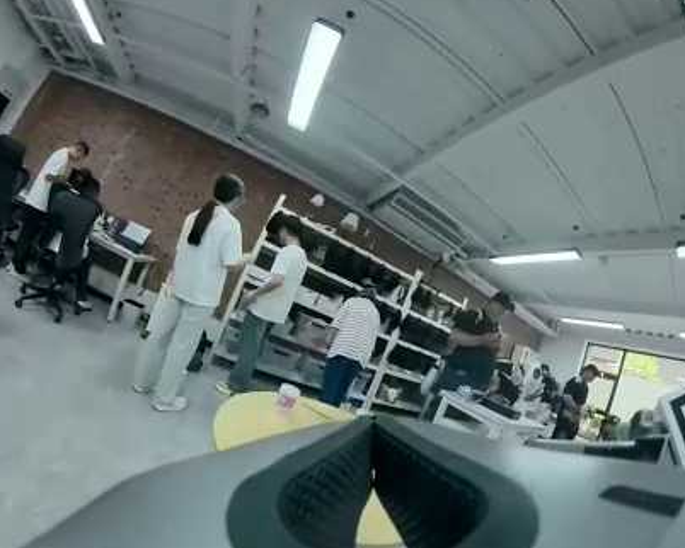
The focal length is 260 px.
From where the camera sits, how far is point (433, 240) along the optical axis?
12.102 ft

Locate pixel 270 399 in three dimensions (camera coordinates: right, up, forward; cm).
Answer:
(-22.8, -38.1, 73.1)

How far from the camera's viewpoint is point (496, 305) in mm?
2052

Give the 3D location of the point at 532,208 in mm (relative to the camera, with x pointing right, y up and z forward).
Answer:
(2098, 770, 2410)

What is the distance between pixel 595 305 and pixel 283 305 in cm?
489.2

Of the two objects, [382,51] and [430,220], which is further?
[430,220]

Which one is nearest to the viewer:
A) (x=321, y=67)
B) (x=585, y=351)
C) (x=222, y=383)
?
(x=321, y=67)

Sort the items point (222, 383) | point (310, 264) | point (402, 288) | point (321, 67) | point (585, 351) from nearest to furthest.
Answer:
point (321, 67) < point (222, 383) < point (310, 264) < point (402, 288) < point (585, 351)

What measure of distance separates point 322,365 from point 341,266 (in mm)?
1176

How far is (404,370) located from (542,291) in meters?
3.103

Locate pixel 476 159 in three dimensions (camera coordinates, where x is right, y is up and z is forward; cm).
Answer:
(128.4, 115.0, 222.6)

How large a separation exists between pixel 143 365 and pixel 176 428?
50.7cm

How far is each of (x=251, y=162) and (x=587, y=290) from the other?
216.36 inches

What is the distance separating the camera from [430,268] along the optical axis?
4.158 metres

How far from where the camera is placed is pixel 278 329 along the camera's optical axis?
2.760 m

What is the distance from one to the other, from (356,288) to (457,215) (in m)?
1.748

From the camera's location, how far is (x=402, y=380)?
3393mm

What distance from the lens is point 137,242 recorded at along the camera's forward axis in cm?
257.4

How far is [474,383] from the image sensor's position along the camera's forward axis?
6.681 feet

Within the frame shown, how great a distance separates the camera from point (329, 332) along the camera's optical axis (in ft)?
9.327

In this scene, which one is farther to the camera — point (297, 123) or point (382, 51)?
point (297, 123)

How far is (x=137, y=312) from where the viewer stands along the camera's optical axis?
8.013ft

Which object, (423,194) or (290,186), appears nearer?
(423,194)
